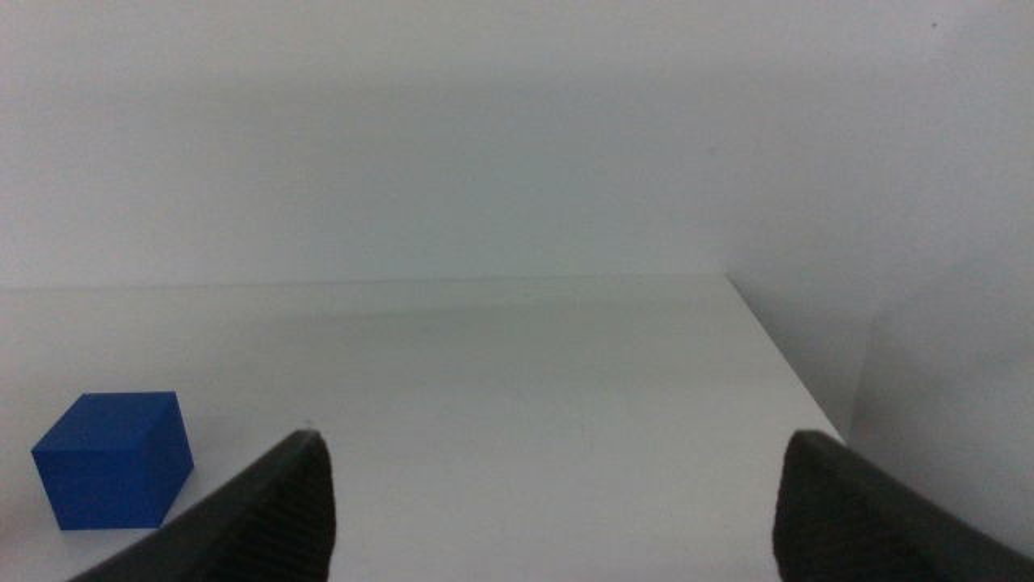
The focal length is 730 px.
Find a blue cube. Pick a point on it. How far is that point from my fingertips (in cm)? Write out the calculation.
Where the fingertips would meet: at (551, 491), depth ≈ 11.9 cm
Blue cube: at (113, 451), depth ≈ 35.1 cm
Ahead = object depth - fingertip depth = 35.1 - 11.9 = 23.2 cm
Right of the fingertips ≈ -19.5 cm
Down from the fingertips ≈ 4.3 cm
Straight-line distance = √(ahead² + right² + down²) = √(23.2² + (-19.5)² + 4.3²) = 30.6 cm
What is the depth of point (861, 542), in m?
0.093
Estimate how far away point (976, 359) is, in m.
0.553
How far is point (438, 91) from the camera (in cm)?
59.7
